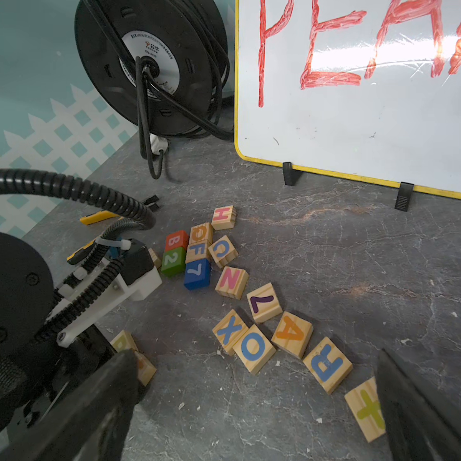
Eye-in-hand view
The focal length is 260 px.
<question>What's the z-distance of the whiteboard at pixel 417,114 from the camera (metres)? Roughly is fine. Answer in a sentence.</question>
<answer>The distance from the camera to the whiteboard at pixel 417,114 is 0.27 metres.</answer>
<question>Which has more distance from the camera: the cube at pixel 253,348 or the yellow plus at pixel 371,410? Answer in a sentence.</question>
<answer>As for the yellow plus at pixel 371,410 and the cube at pixel 253,348, the farther away is the cube.</answer>
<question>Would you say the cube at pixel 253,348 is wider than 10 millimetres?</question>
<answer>yes</answer>
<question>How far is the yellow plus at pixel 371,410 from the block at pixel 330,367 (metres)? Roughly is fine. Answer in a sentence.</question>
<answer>The distance of the yellow plus at pixel 371,410 from the block at pixel 330,367 is about 0.04 metres.</answer>
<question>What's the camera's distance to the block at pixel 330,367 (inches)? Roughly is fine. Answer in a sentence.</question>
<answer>From the viewpoint of this photo, the block at pixel 330,367 is 9 inches away.</answer>
